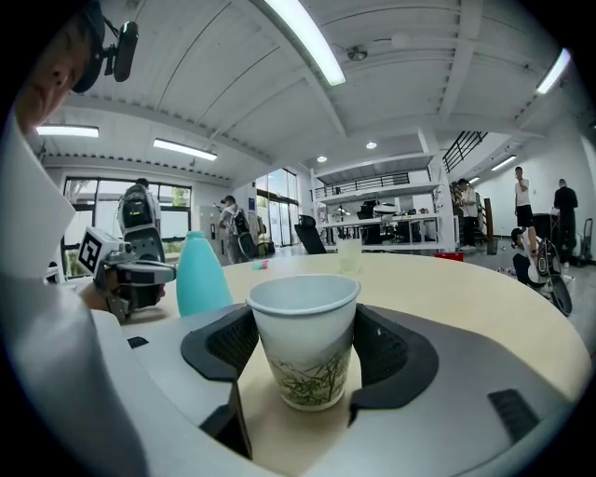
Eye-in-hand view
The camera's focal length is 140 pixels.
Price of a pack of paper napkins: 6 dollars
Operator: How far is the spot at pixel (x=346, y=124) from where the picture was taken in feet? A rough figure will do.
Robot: Approx. 7 feet
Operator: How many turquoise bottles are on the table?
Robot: There is one turquoise bottle on the table.
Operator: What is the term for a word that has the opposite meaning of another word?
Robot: Such a word is called an antonym.
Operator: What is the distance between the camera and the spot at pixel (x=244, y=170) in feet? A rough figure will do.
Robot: Approx. 12 feet
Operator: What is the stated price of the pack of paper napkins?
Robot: 6 dollars
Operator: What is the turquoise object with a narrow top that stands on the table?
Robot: It is a bottle.
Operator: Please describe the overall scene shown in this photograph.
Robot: The photograph shows a bright indoor workspace with a white ceiling, large windows and several people standing in the background. In the foreground, a gripper surrounds a paper cup at a light-coloured table, where other items also stand. A person wearing dark headgear is partly visible at the upper left.
